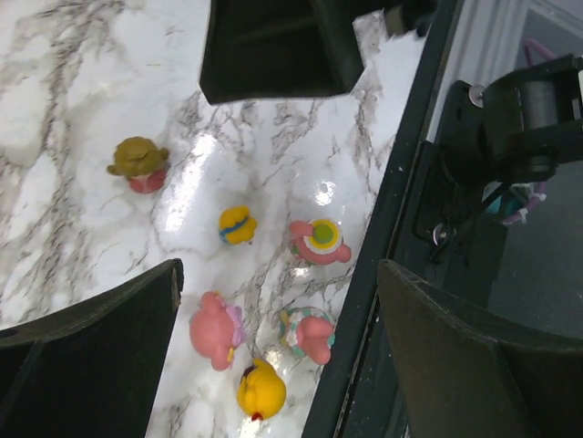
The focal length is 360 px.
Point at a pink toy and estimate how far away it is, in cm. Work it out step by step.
Location: (217, 333)
Edges: (203, 355), (229, 305)
Apparent size = sqrt((229 - 203)^2 + (355 - 305)^2) = 56 px
Real size: about 4.1 cm
Depth = focal length * real size / apparent size = 360 * 4.1 / 56 = 26.4 cm
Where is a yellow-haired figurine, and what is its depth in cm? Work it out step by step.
Location: (261, 388)
Edges: (242, 409), (276, 375)
Apparent size = sqrt((276 - 242)^2 + (409 - 375)^2) = 48 px
Real size: about 3.5 cm
Depth = focal length * real size / apparent size = 360 * 3.5 / 48 = 26.2 cm
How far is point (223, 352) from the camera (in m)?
0.26
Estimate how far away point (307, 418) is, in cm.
32.5
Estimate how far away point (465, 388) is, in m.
0.07
